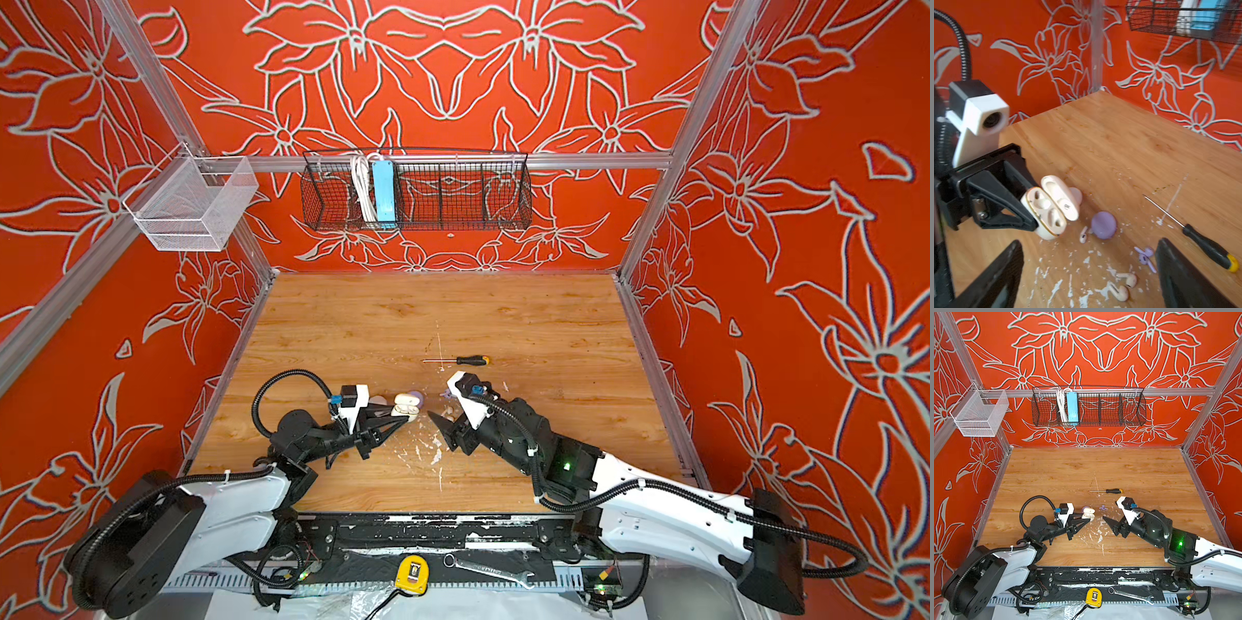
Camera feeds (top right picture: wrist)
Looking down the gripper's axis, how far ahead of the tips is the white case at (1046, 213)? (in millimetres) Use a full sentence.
Depth-wise, along the approach, the white case at (1046, 213) lies in front of the fingers by 66 millimetres.
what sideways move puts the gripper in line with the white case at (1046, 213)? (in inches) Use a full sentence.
For the fingers to line up with the white case at (1046, 213), the hand should shift 1.7 inches left.
